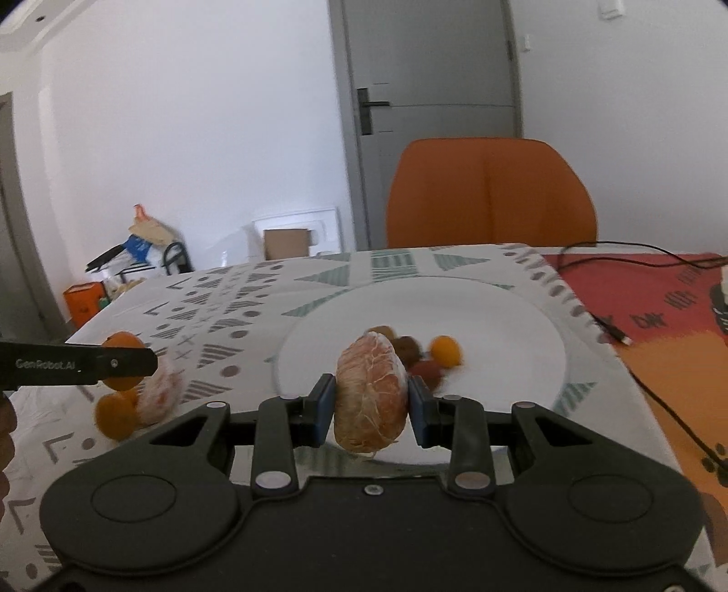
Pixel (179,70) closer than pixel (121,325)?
No.
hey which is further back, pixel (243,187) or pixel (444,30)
pixel (243,187)
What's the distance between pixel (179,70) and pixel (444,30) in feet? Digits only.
4.5
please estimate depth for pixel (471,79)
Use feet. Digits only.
4.3
